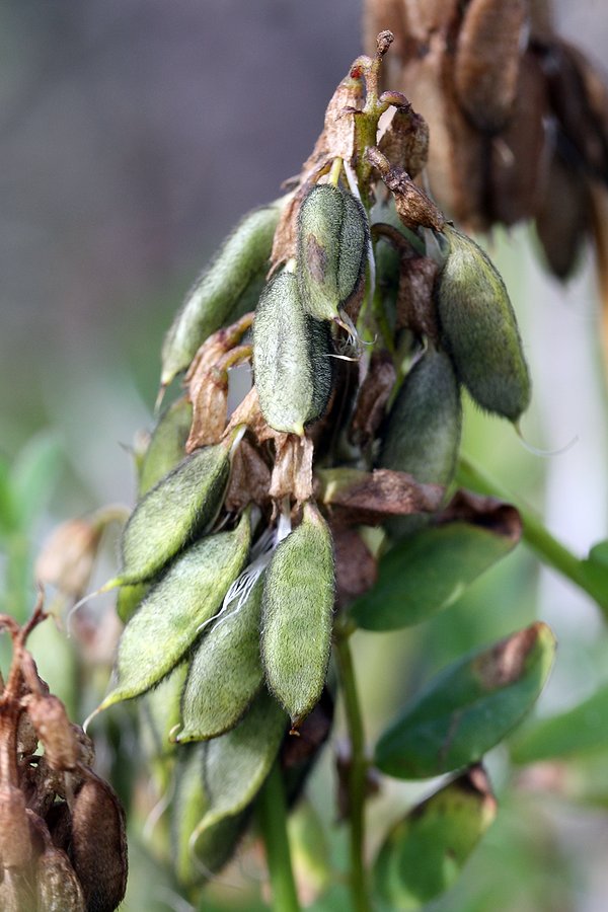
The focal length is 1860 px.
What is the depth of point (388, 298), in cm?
17.2
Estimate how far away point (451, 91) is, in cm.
22.1
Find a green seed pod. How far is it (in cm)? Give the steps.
Location: (298, 615)
Opposite edges: (292, 723), (308, 504)
Apparent size = sqrt((308 - 292)^2 + (723 - 504)^2) = 220 px
Real size ≈ 1.8 cm
Depth = focal length * real size / apparent size = 1860 * 1.8 / 220 = 15.2 cm
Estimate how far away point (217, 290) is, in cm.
16.9
